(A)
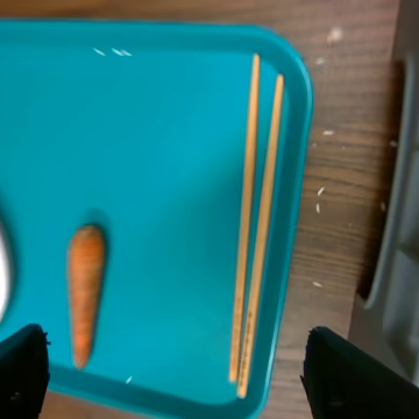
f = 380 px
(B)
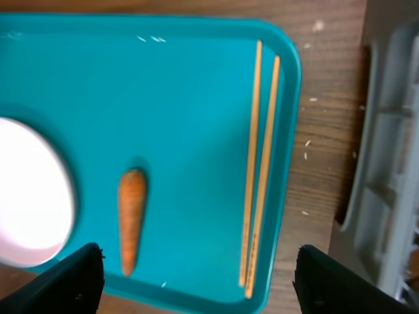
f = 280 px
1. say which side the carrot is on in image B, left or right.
left
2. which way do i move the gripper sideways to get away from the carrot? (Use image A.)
right
